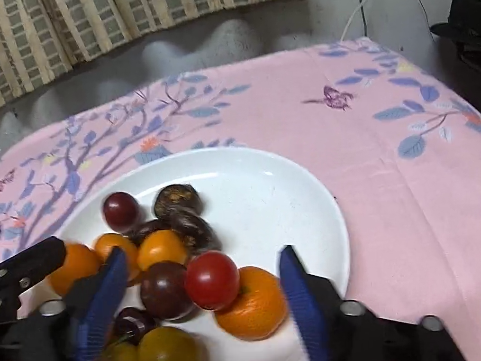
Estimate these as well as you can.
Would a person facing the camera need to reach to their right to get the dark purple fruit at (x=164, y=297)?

Yes.

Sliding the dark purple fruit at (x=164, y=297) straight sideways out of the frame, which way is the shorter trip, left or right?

Left.

